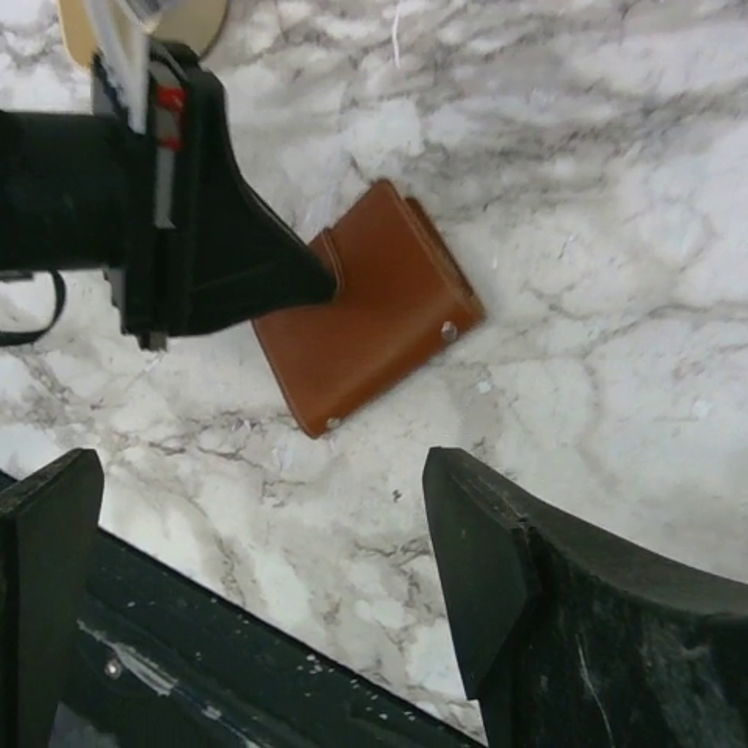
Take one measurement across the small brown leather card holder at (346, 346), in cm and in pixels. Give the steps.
Real size ~ 10.3 cm
Edges: (272, 366), (443, 241)
Size in pixels = sqrt((443 - 272)**2 + (366 - 241)**2) = 212 px
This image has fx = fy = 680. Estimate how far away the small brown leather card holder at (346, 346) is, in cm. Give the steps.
Depth = focal length * real size / size in pixels = 680 * 10.3 / 212 = 33.0 cm
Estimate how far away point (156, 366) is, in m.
0.412
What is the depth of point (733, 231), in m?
0.241
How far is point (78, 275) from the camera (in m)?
0.457
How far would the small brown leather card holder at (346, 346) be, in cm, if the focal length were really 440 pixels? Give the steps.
Depth = focal length * real size / size in pixels = 440 * 10.3 / 212 = 21.4 cm
